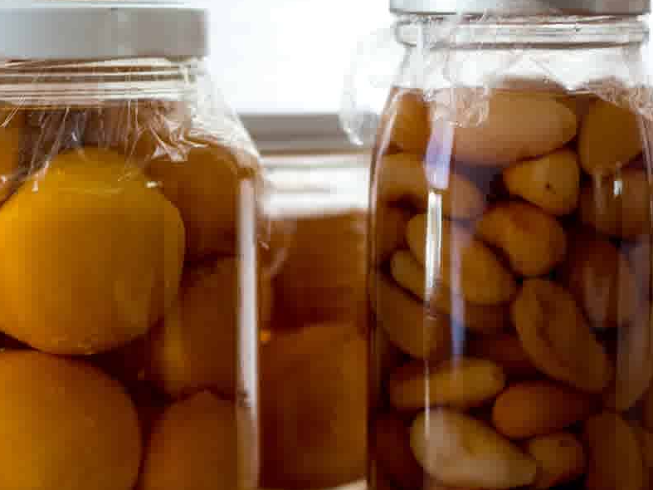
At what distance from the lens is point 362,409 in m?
0.78

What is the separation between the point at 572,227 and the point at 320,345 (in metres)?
0.20

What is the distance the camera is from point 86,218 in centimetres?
57

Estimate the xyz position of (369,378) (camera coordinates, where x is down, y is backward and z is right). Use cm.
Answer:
(5, -64, 2)

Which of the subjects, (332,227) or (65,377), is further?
(332,227)

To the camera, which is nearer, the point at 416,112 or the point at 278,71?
the point at 416,112

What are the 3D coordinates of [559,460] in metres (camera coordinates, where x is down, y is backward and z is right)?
(0.08, -0.59, 0.08)

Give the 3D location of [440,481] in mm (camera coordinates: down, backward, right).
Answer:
(86, -607, 41)

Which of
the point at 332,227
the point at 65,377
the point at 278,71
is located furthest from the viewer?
the point at 278,71

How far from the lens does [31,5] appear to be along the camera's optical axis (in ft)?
1.90

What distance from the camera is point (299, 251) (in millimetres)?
775

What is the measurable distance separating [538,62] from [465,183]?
0.05m

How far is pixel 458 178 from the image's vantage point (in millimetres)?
594

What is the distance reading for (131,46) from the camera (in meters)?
0.60

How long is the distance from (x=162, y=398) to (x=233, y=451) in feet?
0.15

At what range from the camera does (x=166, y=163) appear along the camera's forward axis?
61cm

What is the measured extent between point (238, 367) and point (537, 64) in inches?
6.4

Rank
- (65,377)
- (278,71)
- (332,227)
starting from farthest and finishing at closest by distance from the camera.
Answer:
(278,71), (332,227), (65,377)

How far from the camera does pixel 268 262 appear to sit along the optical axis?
764 mm

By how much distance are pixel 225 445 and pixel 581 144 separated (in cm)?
17

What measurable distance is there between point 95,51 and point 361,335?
24 centimetres

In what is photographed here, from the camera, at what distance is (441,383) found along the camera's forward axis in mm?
604

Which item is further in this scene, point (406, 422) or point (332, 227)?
point (332, 227)
